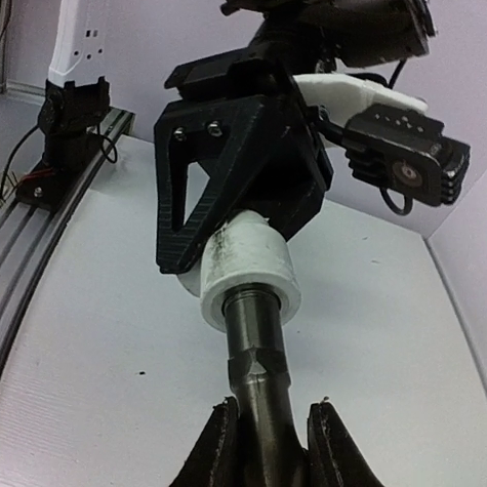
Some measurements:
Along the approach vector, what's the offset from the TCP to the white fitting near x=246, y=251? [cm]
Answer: approximately 5.1 centimeters
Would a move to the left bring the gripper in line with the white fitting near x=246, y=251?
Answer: yes
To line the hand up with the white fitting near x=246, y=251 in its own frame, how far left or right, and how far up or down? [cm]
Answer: 1.1 centimeters left, 2.8 centimeters up
